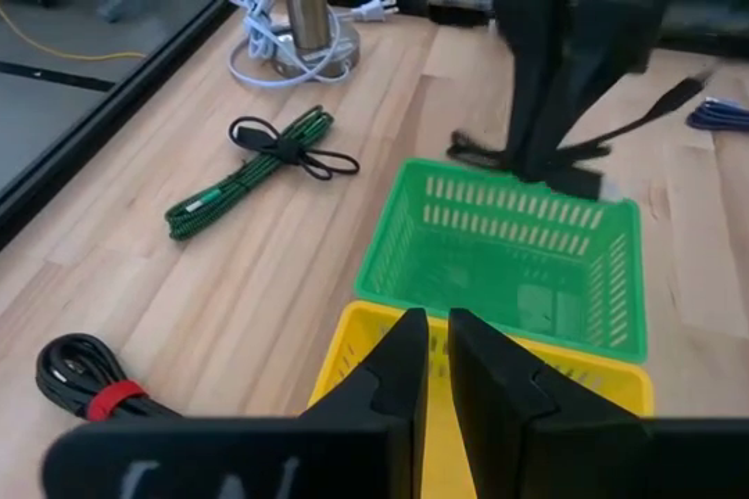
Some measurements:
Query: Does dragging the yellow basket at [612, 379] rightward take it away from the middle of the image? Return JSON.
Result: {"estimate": "yes"}
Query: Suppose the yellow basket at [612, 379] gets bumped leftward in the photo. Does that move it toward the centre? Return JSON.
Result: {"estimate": "yes"}
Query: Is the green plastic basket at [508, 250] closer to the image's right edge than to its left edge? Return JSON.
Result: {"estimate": "yes"}
